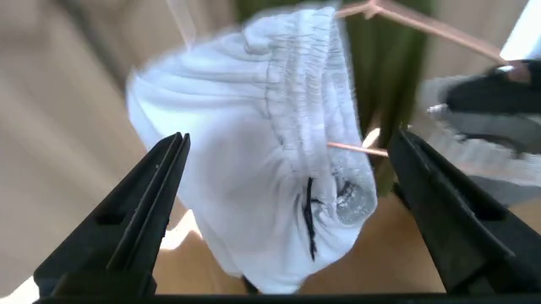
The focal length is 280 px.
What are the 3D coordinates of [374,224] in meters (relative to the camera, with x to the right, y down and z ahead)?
(0.453, 0.307, 1.143)

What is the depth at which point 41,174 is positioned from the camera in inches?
31.89

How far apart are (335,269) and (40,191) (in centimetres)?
102.8

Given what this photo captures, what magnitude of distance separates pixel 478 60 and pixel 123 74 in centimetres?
145.8

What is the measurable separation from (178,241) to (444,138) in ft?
3.727

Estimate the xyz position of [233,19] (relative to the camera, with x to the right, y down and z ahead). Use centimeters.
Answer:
(-8.0, -32.9, 69.7)

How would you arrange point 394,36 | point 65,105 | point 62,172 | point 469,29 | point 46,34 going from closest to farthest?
point 394,36 → point 46,34 → point 65,105 → point 62,172 → point 469,29

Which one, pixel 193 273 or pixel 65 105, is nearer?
pixel 65 105

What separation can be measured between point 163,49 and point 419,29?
560 millimetres

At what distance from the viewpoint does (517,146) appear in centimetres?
74.3

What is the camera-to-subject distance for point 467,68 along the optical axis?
4.153ft

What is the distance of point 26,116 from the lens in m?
0.657

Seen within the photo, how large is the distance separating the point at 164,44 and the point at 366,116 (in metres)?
0.517

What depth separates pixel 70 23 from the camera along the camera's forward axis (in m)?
0.549

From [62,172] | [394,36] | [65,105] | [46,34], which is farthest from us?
[62,172]

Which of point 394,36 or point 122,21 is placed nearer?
point 394,36

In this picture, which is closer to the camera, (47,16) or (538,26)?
(47,16)

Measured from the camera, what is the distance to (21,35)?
1.840 ft

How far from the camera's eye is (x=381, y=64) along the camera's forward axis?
0.544 m

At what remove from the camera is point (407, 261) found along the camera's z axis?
1033 millimetres

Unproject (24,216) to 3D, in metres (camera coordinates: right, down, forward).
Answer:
(-0.757, 0.209, 0.866)

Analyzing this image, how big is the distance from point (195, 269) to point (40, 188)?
645 millimetres

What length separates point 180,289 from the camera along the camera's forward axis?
1125 mm
